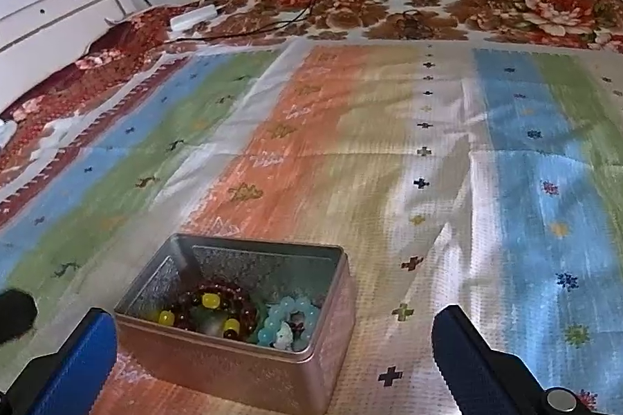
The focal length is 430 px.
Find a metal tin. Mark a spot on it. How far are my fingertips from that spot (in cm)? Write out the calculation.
Where the fingertips would meet: pixel (284, 320), depth ≈ 12.9 cm
Metal tin: pixel (242, 372), depth ≈ 23.6 cm
Forward = object depth - fingertip depth = 23.6 - 12.9 = 10.7 cm
Right of the fingertips ≈ -2.4 cm
Down from the fingertips ≈ 6.3 cm
Straight-line distance = sqrt(forward^2 + right^2 + down^2) = sqrt(10.7^2 + (-2.4)^2 + 6.3^2) = 12.6 cm
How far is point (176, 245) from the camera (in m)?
0.326
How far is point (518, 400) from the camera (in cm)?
7.0
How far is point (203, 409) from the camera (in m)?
0.262
